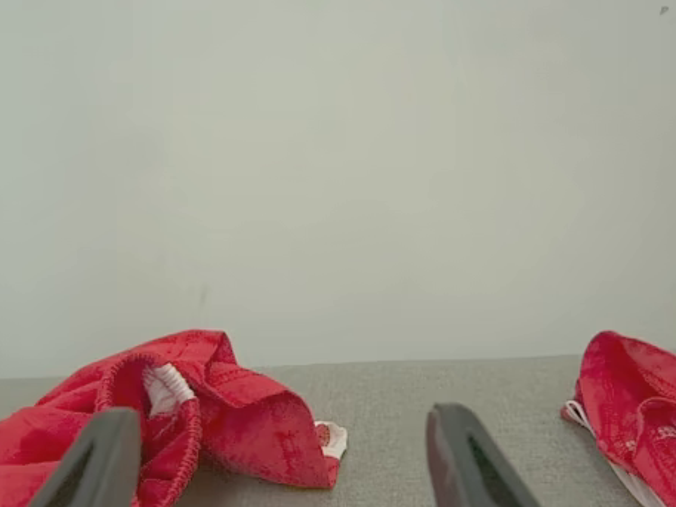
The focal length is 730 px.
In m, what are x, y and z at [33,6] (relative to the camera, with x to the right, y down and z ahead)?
(-0.247, -0.197, 0.623)

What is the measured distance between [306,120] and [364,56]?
0.216 ft

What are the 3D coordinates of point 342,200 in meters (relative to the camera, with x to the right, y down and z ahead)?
(0.003, -0.044, 0.639)

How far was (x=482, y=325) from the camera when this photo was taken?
2.145 ft

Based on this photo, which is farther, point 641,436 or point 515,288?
point 515,288

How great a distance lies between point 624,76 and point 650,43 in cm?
2.7

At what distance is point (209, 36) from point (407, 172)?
19.2 cm

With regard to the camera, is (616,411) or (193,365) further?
(616,411)

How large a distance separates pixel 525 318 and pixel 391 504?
1.204ft

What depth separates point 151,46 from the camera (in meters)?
0.622

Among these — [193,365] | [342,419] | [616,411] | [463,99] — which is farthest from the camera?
[463,99]

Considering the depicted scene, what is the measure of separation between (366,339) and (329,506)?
0.352 metres

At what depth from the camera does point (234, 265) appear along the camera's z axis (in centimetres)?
65.9

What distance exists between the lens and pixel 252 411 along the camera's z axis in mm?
305

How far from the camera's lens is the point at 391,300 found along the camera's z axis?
0.656 meters

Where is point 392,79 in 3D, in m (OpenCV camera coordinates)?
(0.042, -0.134, 0.614)

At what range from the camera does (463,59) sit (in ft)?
1.994

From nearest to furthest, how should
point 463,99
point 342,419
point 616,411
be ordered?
point 616,411, point 342,419, point 463,99

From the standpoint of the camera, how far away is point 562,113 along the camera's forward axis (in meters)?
0.610

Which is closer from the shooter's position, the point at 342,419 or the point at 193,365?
the point at 193,365

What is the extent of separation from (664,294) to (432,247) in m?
0.203

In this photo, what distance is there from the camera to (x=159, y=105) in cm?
63.3

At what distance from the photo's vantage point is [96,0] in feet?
2.029
